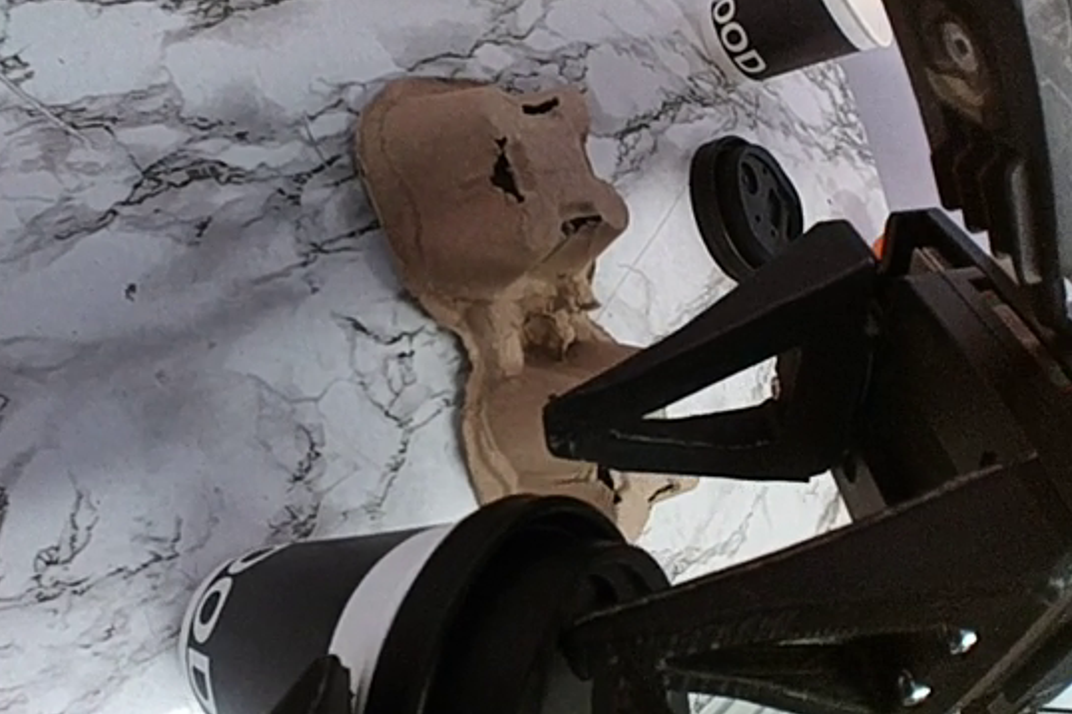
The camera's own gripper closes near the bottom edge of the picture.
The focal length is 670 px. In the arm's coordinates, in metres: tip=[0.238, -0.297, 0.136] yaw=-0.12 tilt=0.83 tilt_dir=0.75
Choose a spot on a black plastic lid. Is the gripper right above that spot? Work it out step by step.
Black plastic lid: pixel (746, 204)
Spot straight below the gripper: (470, 682)
Error right in the picture: about 0.259 m
Error up in the picture: about 0.162 m
Picture right, in the arm's axes = (cos(yaw), sin(yaw)) = (cos(-0.12), sin(-0.12)) = (0.993, -0.120)
Picture up, in the arm's axes = (-sin(yaw), cos(yaw)) = (0.120, 0.993)
Move = error right * picture right + error up * picture up = 0.259 * (0.993, -0.120) + 0.162 * (0.120, 0.993) = (0.277, 0.130) m
Goal = tip + move = (0.238, -0.297) + (0.277, 0.130) = (0.515, -0.167) m
Length of the move = sqrt(0.277^2 + 0.130^2) = 0.306 m
Lined up (within 0.02 m)? 0.306 >= 0.02, so no
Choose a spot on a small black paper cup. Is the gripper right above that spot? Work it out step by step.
Small black paper cup: pixel (807, 8)
Spot straight below the gripper: (470, 682)
Error right in the picture: about 0.281 m
Error up in the picture: about 0.279 m
Picture right, in the arm's axes = (cos(yaw), sin(yaw)) = (cos(-0.12), sin(-0.12)) = (0.993, -0.120)
Picture up, in the arm's axes = (-sin(yaw), cos(yaw)) = (0.120, 0.993)
Move = error right * picture right + error up * picture up = 0.281 * (0.993, -0.120) + 0.279 * (0.120, 0.993) = (0.313, 0.243) m
Goal = tip + move = (0.238, -0.297) + (0.313, 0.243) = (0.551, -0.054) m
Length of the move = sqrt(0.313^2 + 0.243^2) = 0.396 m
Lined up (within 0.02 m)? 0.396 >= 0.02, so no
